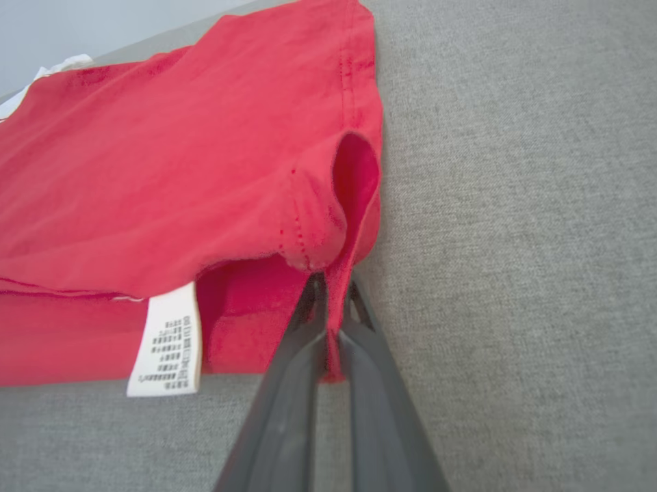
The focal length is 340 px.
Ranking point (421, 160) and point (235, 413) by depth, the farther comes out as point (421, 160).
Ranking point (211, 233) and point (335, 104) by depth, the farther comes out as point (335, 104).
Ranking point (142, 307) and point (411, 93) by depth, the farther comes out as point (411, 93).
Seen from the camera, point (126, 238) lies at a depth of 15.8 cm.
